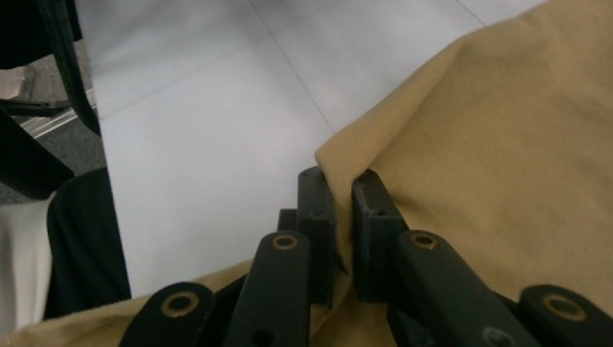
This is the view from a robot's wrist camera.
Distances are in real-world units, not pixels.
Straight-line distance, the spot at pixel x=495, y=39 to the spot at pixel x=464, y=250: 10 centimetres.
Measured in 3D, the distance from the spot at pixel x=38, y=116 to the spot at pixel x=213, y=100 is 118 centimetres.
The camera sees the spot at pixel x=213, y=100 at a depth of 17 centimetres.
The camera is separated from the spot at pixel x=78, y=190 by 26 centimetres.
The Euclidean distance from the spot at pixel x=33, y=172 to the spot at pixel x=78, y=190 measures 13 centimetres.
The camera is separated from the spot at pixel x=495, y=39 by 13 centimetres.
